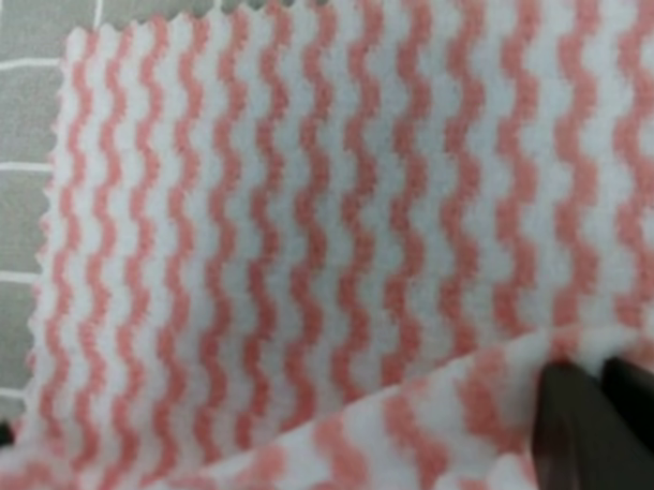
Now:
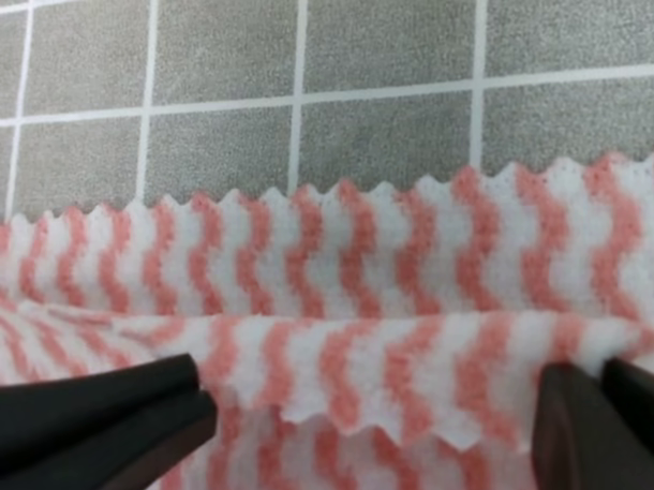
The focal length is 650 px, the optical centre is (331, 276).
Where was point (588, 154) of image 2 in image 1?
out of view
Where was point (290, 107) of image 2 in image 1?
out of view
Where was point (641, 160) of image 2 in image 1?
out of view
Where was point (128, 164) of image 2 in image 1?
out of view
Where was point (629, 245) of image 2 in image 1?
out of view
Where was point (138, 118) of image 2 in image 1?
out of view
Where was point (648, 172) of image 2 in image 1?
out of view
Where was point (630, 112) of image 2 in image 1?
out of view
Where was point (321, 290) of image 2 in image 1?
[380, 80]
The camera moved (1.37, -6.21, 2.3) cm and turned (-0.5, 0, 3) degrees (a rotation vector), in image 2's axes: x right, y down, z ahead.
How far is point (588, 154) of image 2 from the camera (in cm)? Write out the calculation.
Same point in image 1: out of view, so can't triangulate
Depth by eye ~ 14.8 cm
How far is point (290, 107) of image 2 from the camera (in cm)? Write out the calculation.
Same point in image 1: out of view, so can't triangulate
Depth by eye ~ 17.5 cm
